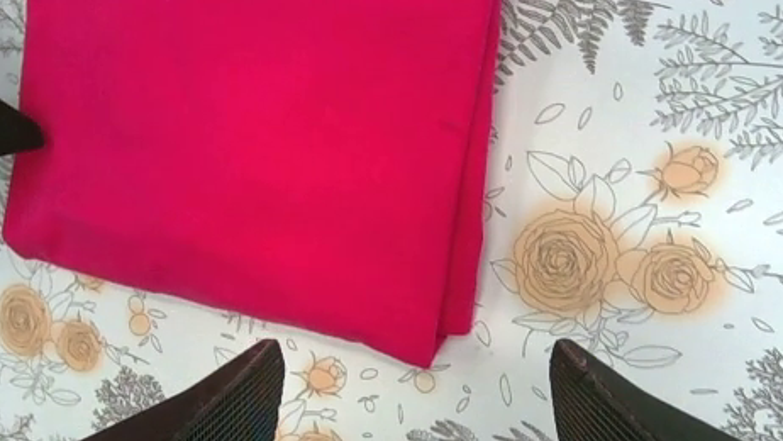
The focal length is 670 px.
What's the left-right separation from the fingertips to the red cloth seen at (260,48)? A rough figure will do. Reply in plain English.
Estimate: 67 mm left.
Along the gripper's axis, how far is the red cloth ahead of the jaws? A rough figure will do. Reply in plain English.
Around 170 mm forward.
